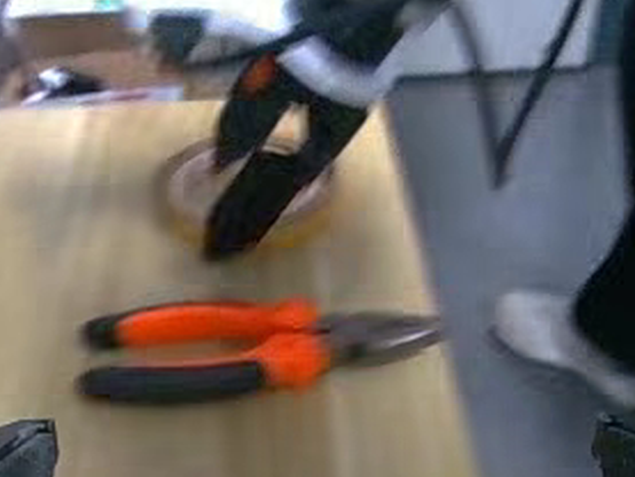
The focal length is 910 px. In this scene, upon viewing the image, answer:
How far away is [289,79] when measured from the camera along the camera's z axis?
1.336 feet

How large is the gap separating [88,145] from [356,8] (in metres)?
0.244

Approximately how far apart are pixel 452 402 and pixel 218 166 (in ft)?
0.573

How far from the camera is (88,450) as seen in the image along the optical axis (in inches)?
13.93

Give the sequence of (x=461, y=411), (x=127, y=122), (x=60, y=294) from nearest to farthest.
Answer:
1. (x=461, y=411)
2. (x=60, y=294)
3. (x=127, y=122)

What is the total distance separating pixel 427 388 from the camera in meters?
0.381

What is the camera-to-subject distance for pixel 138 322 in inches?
15.99

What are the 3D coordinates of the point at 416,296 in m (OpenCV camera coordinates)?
(0.047, 0.029, 0.438)

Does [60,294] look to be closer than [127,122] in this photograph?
Yes

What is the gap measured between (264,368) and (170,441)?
50mm

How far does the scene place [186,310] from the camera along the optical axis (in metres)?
0.408

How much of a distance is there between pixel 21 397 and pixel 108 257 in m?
0.108

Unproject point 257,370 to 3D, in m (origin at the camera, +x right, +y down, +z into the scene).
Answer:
(-0.025, 0.055, 0.374)

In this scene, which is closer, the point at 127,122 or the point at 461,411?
the point at 461,411

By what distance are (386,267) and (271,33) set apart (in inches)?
5.16

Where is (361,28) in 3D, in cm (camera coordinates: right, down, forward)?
(1.7, -8.5, 38.8)

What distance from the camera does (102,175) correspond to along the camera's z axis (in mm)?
536

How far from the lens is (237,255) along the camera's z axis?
467mm

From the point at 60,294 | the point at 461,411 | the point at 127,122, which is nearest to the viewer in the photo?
the point at 461,411

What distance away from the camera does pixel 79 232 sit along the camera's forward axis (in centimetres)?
48.7

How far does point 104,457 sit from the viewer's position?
0.350 metres
